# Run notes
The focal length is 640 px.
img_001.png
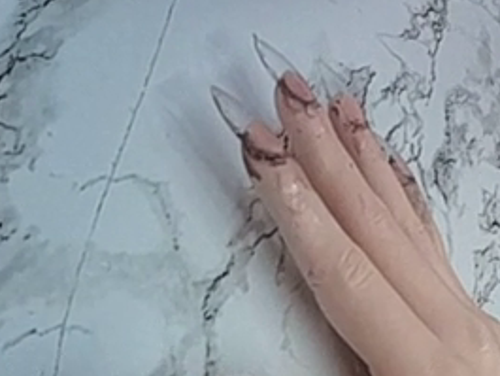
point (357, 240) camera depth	0.173 metres
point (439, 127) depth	0.267 metres
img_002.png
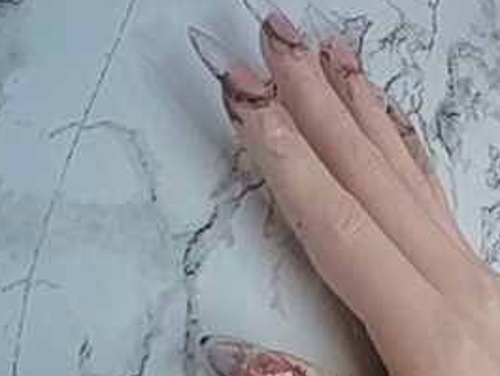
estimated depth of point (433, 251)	0.161 metres
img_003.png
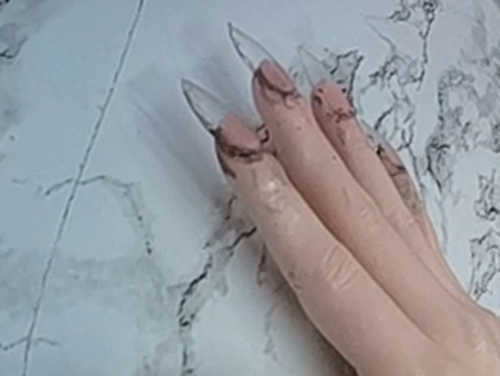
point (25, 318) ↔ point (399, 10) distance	0.217 metres
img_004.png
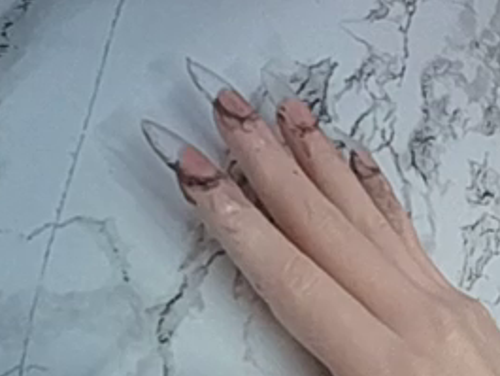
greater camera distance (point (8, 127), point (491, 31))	point (491, 31)
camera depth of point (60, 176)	0.167 metres
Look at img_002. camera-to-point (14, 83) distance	0.133 metres
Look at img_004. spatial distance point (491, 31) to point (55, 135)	0.263 metres
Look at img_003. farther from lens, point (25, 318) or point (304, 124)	point (304, 124)
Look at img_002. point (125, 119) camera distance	0.149 metres
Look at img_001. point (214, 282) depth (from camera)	0.160 metres
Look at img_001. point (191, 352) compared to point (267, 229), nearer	point (191, 352)
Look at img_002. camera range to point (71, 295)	0.125 metres
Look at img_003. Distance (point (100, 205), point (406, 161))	0.127 metres
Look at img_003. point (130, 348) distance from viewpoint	0.136 metres
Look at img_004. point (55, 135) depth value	0.172 metres
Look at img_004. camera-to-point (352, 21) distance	0.267 metres
